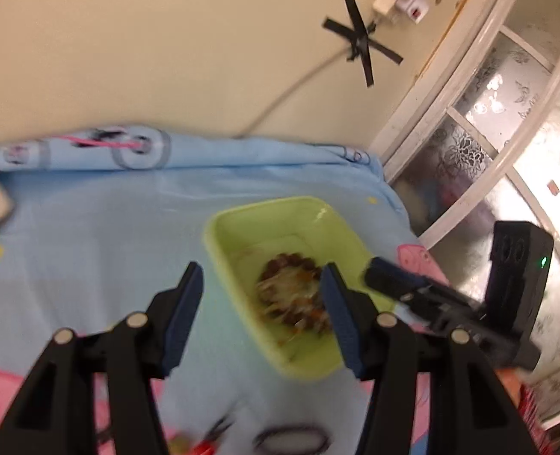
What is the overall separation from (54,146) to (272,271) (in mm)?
277

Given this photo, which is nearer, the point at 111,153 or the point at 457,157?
the point at 111,153

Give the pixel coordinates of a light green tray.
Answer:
[223, 253]

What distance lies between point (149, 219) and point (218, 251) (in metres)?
0.10

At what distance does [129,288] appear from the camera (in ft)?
0.67

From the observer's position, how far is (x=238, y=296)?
0.643ft

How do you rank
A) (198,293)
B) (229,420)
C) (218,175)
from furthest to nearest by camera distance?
(218,175) → (229,420) → (198,293)

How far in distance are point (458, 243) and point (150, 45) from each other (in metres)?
0.68

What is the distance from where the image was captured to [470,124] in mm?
459

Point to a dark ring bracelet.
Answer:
[292,441]

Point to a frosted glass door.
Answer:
(514,142)

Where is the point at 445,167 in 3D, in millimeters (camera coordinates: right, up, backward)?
(405, 137, -538)

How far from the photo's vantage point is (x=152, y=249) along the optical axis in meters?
0.24

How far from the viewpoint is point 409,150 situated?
0.59 m

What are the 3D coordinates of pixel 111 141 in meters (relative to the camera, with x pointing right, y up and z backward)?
(-0.187, 0.094, -0.240)

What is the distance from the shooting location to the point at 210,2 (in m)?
0.20

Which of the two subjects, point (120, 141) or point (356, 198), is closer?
point (120, 141)

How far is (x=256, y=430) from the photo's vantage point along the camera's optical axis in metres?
0.17

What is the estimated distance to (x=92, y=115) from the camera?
229 mm

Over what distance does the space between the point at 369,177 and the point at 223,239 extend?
14.85 inches
